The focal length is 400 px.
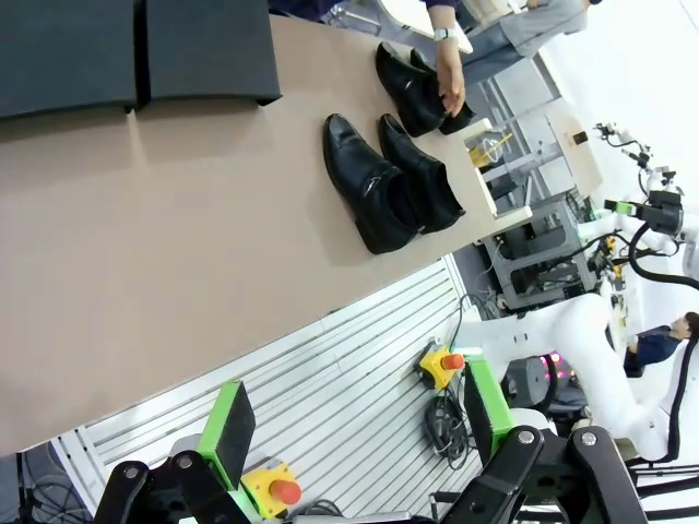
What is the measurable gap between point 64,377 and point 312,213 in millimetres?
440

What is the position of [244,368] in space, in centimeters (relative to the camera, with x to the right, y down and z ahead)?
(-17.9, 16.7, 63.4)

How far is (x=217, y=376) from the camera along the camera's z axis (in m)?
0.600

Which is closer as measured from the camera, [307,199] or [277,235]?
[277,235]

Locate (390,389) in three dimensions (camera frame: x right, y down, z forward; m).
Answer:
(0.087, 0.265, 0.841)

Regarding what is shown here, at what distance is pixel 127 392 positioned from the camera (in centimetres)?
38.5

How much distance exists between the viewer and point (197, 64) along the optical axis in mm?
460

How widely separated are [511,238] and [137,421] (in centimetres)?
288.2

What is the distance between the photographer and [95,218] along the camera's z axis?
0.403 m

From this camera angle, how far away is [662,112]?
2.540 meters

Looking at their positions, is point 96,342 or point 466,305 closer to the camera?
point 96,342

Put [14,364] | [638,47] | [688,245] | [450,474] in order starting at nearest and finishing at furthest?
[14,364] → [688,245] → [450,474] → [638,47]

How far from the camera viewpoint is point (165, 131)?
489 mm

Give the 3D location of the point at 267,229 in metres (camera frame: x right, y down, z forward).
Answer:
(-0.123, -0.057, 0.569)

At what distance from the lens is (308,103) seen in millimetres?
691

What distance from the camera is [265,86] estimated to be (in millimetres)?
543

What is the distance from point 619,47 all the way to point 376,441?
3886 millimetres

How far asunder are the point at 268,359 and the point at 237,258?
0.737 feet

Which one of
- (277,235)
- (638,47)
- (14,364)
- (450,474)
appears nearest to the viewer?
(14,364)

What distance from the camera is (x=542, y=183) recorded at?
11.215ft

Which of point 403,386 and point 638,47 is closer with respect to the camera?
point 403,386

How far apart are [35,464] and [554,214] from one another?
328.7 centimetres

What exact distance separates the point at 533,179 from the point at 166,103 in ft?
11.279
